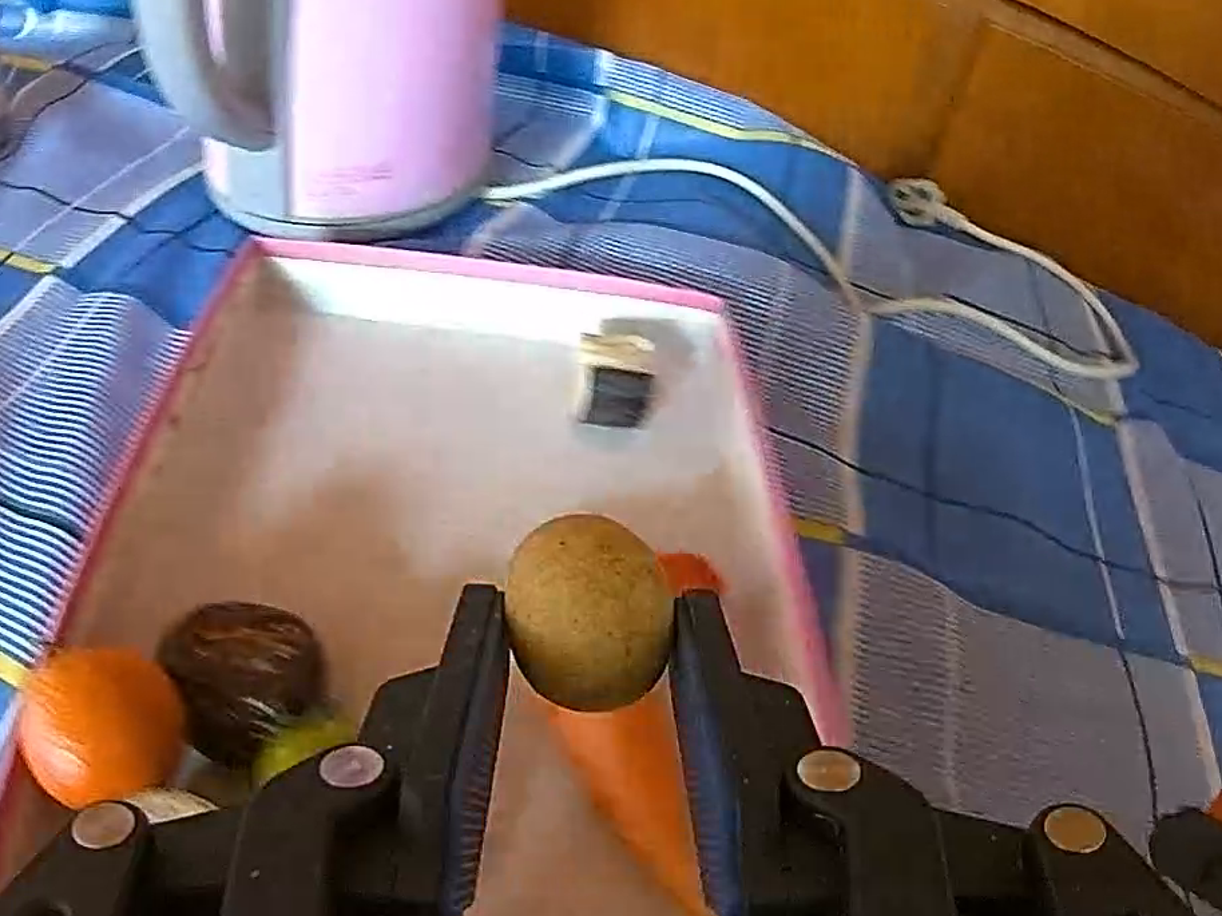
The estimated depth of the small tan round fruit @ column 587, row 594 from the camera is 10.9 cm.
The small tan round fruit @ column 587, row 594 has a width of 2.3 cm.
